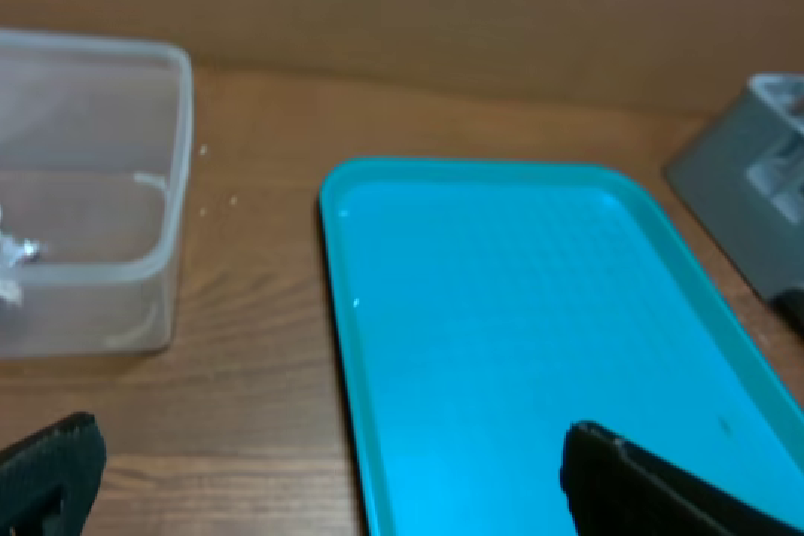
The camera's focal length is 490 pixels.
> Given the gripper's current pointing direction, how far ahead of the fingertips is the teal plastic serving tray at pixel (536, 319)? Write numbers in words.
Nine inches.
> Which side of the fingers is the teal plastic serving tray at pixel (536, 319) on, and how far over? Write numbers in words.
Right: six inches.
